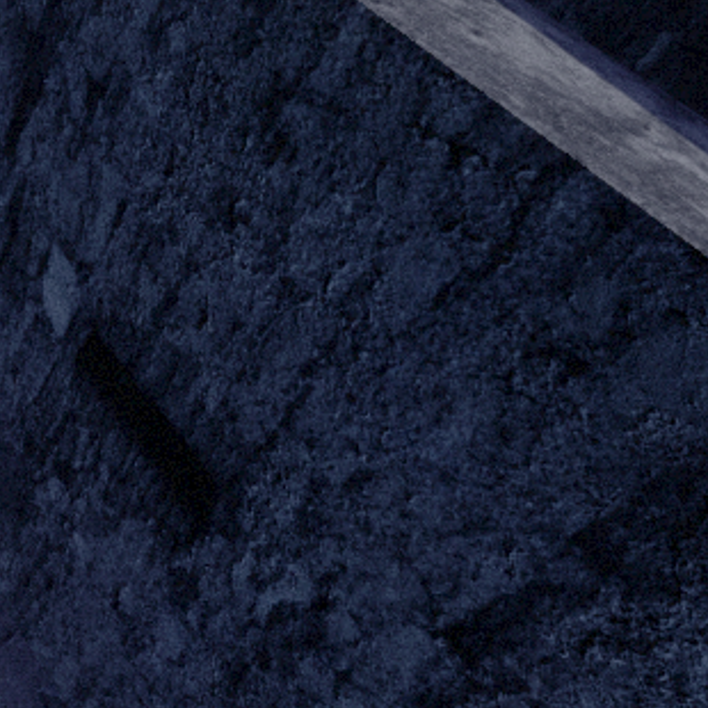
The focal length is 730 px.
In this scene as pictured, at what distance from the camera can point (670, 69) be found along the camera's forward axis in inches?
147

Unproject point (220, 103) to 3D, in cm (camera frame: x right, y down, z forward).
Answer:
(-41, -77, 214)

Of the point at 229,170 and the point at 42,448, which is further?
the point at 42,448

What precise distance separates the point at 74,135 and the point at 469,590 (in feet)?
6.55

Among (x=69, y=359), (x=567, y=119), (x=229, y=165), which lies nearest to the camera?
(x=567, y=119)

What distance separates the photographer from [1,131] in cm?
273

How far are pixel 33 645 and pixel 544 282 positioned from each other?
10.4 feet

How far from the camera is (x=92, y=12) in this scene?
232 centimetres

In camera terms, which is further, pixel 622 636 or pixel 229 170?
pixel 229 170

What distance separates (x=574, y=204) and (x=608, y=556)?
835mm

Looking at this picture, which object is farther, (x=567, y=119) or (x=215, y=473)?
(x=215, y=473)

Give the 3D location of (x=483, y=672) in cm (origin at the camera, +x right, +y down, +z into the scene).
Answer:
(33, 87, 217)

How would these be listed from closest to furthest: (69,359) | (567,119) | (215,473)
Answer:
1. (567,119)
2. (215,473)
3. (69,359)

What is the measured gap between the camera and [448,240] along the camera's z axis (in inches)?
74.2

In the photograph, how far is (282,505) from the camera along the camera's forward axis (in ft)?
7.92

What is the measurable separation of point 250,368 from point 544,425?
919mm

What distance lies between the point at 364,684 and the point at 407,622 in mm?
319

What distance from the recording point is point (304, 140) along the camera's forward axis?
202 centimetres

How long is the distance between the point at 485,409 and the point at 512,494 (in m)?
0.22

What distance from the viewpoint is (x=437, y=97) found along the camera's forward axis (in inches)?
70.9

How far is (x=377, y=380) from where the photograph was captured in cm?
210

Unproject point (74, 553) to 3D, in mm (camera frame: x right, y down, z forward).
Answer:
(-1258, 883, 3160)

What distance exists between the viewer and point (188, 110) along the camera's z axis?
221 centimetres
